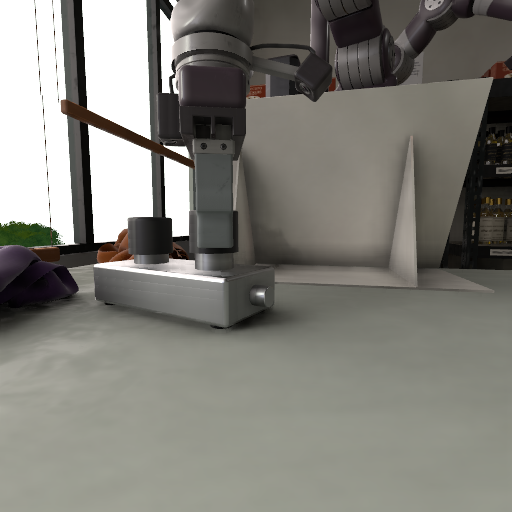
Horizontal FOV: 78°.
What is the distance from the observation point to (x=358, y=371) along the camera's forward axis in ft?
0.574

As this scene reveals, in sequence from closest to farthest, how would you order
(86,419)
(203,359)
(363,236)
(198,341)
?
(86,419) → (203,359) → (198,341) → (363,236)

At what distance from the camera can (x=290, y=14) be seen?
1841 mm

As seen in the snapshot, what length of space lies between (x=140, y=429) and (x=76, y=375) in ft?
0.224

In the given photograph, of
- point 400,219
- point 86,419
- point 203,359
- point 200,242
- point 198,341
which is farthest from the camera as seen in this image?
point 400,219

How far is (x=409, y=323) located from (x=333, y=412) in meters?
0.155

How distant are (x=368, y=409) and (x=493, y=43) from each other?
7.392 ft

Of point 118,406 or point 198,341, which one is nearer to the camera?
point 118,406

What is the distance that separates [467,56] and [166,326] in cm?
217.1

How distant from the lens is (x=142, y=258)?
12.34 inches

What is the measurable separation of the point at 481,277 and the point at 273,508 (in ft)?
1.734

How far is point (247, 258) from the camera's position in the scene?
558 mm

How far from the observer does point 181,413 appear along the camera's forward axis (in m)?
0.136

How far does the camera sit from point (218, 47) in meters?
0.237

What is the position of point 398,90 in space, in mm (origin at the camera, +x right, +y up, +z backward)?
(189, 220, -416)

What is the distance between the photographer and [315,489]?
97 mm

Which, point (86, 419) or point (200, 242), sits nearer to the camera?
point (86, 419)

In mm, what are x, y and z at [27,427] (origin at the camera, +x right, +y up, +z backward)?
(-92, -69, -126)

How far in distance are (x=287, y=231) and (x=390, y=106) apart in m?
0.251

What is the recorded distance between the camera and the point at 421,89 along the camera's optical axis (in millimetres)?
411

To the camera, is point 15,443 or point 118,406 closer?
point 15,443

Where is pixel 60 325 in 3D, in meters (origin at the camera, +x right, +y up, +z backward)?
(-0.159, -0.056, -0.255)

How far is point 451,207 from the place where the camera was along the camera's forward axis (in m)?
0.493
